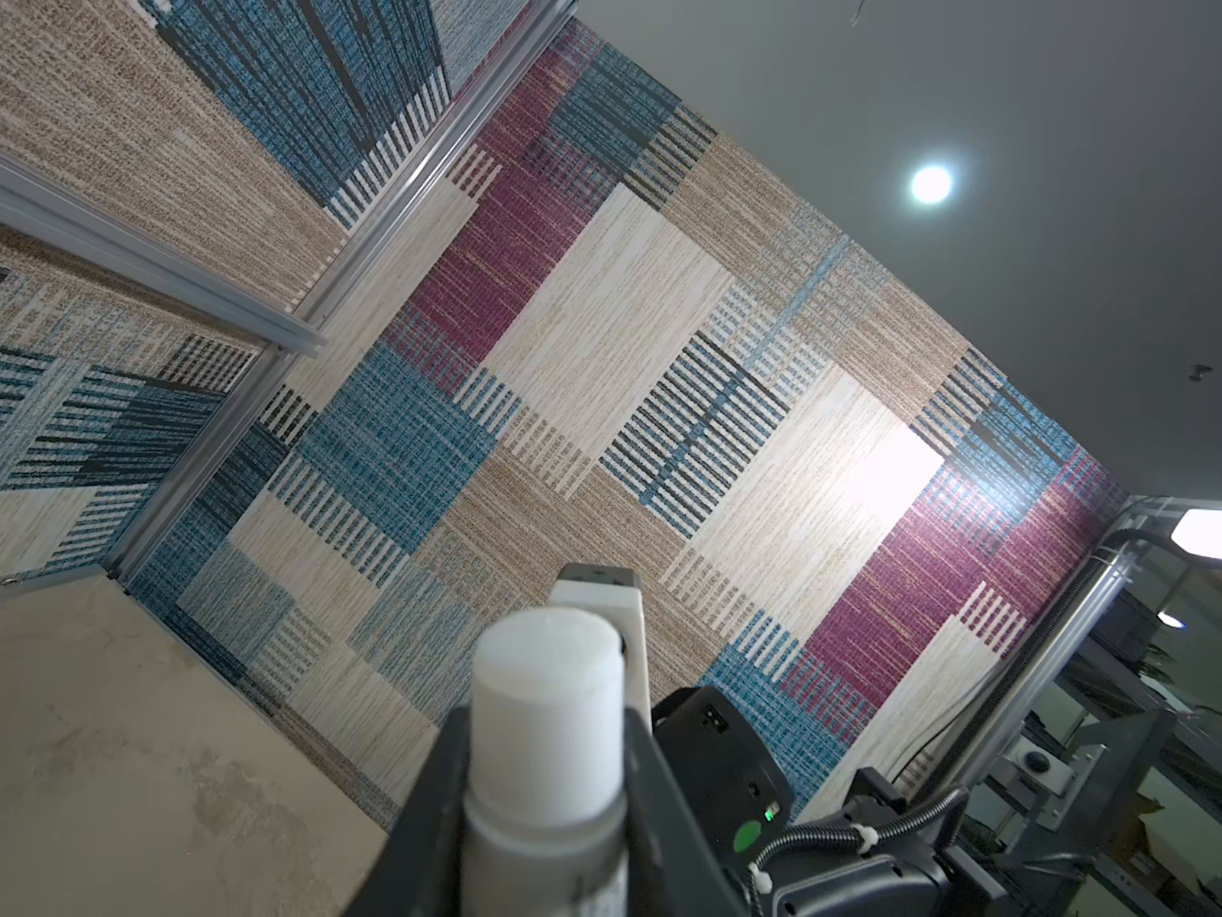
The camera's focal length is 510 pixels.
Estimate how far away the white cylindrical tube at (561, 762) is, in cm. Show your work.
Actual size ≈ 2.1 cm
Edge pixels: (470, 762), (622, 762)
Size in the image = 622 - 470 = 152 px
Distance = focal length × actual size / size in the image = 510 × 2.1 / 152 = 7.0 cm
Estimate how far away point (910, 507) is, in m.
0.687
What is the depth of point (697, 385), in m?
0.691
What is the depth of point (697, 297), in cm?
69.2
